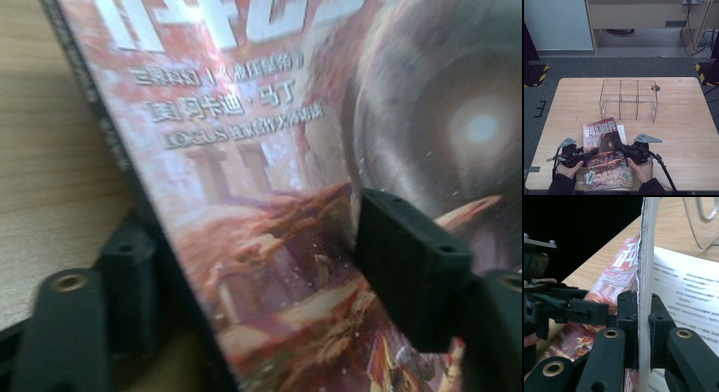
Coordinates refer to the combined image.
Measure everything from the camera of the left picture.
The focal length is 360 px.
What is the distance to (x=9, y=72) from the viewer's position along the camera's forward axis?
119mm

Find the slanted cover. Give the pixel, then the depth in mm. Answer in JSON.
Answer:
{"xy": [268, 188], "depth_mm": 92}

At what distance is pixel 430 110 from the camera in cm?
11.7

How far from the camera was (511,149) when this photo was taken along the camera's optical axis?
12.7 cm

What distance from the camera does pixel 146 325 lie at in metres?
0.069

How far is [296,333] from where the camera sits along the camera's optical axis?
0.088m

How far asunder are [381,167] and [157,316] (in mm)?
80

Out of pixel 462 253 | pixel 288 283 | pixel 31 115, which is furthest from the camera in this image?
pixel 31 115

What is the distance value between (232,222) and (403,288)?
0.040m

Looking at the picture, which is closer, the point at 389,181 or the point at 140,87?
the point at 140,87

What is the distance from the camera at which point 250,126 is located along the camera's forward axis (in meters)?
0.094

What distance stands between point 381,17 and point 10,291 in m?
0.127

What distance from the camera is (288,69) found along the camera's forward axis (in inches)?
3.90

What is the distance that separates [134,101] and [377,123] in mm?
73

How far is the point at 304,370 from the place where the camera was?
0.282 ft

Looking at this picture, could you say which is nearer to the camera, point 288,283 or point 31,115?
point 288,283

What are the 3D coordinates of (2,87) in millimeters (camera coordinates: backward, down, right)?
(-114, -38, -89)

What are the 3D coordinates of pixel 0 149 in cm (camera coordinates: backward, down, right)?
(-10.4, -1.5, -8.1)
